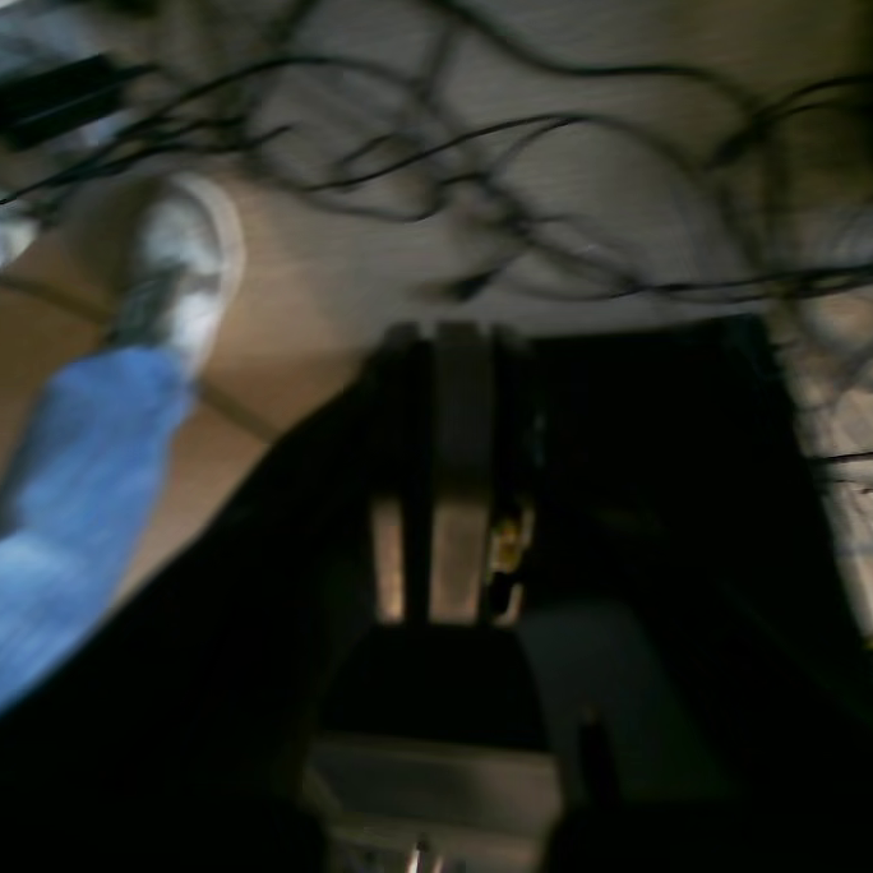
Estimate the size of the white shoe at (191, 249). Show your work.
True span ≈ 18.8 cm
Endpoints: (153, 345), (217, 186)
Span in the image = √((217 - 153)² + (345 - 186)²) = 171 px
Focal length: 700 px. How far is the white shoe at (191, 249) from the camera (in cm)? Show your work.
Distance = focal length × true span / span in the image = 700 × 18.8 / 171 = 77.0 cm
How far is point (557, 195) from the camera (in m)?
0.678
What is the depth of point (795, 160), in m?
0.603
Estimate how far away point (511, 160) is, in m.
0.665
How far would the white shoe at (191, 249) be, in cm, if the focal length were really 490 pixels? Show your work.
Distance = focal length × true span / span in the image = 490 × 18.8 / 171 = 53.9 cm
